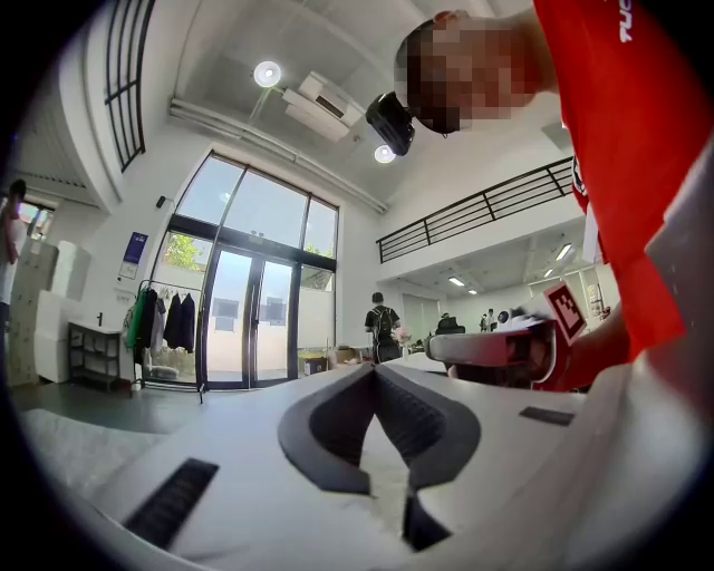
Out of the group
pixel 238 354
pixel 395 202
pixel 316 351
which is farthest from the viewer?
pixel 395 202

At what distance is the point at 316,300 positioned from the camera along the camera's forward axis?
3246 mm

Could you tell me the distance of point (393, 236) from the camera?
4071mm

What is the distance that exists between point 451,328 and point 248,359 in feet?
9.772

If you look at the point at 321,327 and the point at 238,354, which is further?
the point at 321,327

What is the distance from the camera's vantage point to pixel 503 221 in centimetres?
231.4

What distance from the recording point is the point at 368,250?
417.3 cm

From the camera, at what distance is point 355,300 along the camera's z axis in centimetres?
361.1

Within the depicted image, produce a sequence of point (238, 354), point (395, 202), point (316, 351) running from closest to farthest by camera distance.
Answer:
1. point (238, 354)
2. point (316, 351)
3. point (395, 202)

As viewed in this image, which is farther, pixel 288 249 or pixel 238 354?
pixel 288 249

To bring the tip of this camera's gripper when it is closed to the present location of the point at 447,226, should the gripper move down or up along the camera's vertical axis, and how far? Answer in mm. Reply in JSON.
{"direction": "up", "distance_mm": 1242}

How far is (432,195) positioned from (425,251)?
133.4 cm

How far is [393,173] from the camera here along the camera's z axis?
399.1 centimetres

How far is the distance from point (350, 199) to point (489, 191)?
10.209 ft

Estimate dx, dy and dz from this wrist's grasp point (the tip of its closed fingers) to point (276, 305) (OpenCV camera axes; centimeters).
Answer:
(-150.2, 29.1, 261.2)

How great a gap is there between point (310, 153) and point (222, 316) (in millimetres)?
3807

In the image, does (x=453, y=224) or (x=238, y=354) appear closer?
(x=238, y=354)

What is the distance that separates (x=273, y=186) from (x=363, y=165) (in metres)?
2.259

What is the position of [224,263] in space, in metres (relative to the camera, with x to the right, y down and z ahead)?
(-2.227, -0.346, 2.279)

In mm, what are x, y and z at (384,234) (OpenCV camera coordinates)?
(559, -1302, 4235)

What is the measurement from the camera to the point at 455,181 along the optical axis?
3.001 m

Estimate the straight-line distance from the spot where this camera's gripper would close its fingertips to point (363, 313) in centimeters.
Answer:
361.6

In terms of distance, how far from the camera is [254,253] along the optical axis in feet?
8.576

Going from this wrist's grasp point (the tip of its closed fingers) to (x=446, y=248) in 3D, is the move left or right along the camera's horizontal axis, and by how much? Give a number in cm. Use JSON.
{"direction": "right", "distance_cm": 161.5}

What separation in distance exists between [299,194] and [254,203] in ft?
3.572

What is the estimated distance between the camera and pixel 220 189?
2.297 metres

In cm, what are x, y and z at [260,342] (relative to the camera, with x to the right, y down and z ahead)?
(-164.1, 93.2, 240.0)
